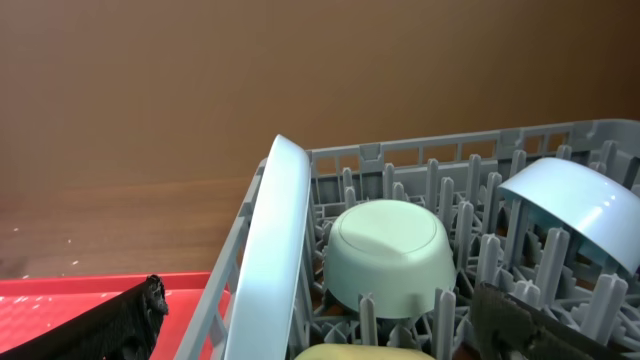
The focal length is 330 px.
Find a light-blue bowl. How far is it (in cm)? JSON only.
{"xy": [574, 206], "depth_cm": 24.5}
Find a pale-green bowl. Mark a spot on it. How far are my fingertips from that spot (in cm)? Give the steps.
Where the fingertips would meet: at (316, 298), depth ~ 9.5 cm
Pale-green bowl: at (391, 255), depth ~ 24.7 cm
Ahead = object depth - fingertip depth = 24.7 - 9.5 = 15.2 cm
Right of the fingertips ~ 5.7 cm
Down from the fingertips ~ 2.3 cm
Total distance = sqrt(ahead**2 + right**2 + down**2) = sqrt(15.2**2 + 5.7**2 + 2.3**2) = 16.4 cm
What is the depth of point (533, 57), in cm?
52.3
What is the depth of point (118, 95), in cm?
60.1
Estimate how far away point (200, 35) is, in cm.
54.5
